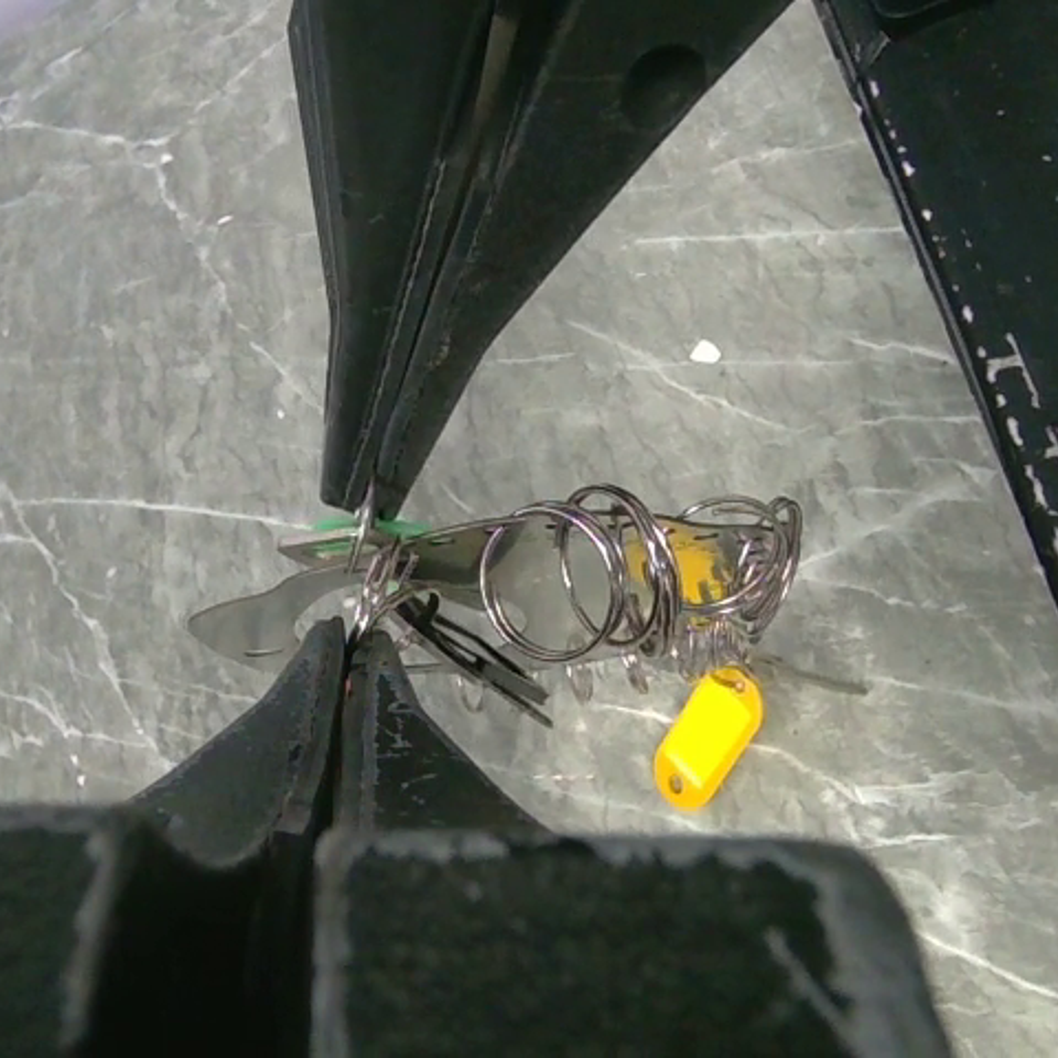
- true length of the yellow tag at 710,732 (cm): 4.5
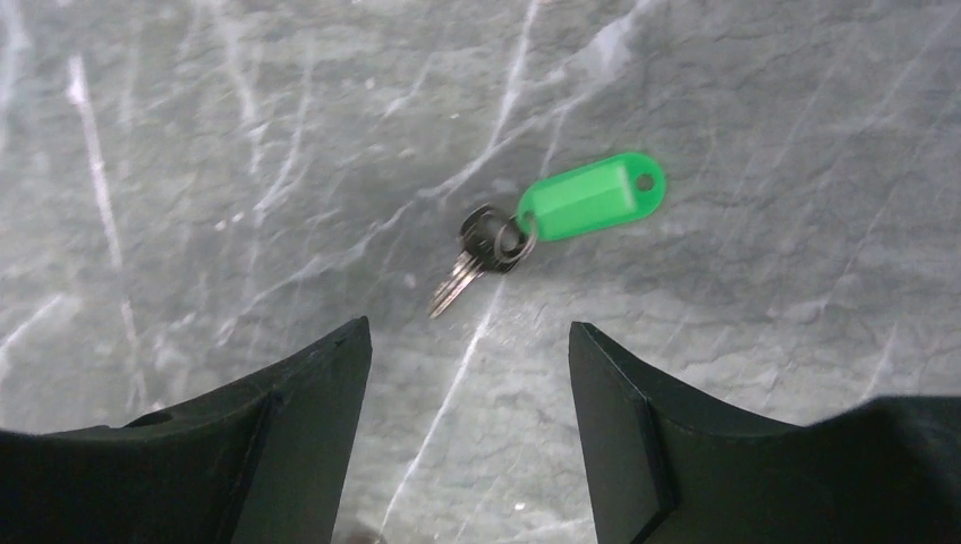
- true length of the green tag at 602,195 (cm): 4.9
